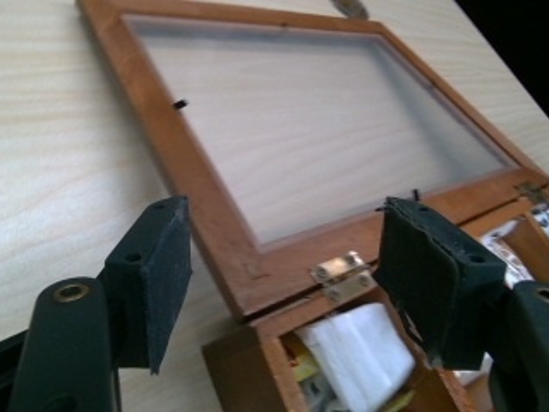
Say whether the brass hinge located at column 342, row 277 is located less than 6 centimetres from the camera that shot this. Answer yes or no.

no

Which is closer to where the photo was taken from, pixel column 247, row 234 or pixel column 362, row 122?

pixel column 247, row 234

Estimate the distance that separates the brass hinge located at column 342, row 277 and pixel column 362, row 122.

17.4 centimetres

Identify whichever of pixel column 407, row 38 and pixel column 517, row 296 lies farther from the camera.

pixel column 407, row 38

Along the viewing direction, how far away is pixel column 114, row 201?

16.2 centimetres

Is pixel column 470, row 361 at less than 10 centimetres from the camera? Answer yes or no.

yes

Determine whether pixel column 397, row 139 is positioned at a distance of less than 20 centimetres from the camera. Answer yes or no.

no

